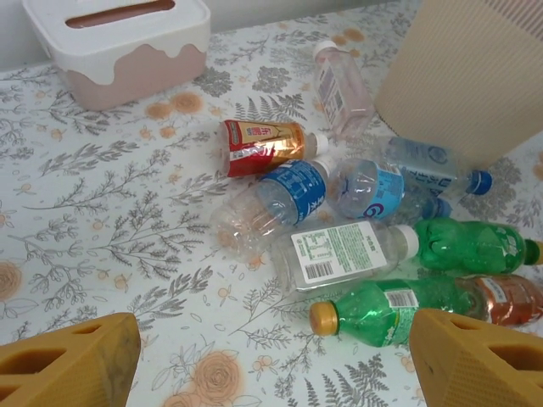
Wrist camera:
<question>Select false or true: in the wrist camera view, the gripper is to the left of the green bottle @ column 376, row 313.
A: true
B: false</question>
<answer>A: true</answer>
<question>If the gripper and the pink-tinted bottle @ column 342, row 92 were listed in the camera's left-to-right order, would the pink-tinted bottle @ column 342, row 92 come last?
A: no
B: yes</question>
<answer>B: yes</answer>
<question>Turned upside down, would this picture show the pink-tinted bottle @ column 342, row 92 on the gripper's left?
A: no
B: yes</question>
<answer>B: yes</answer>
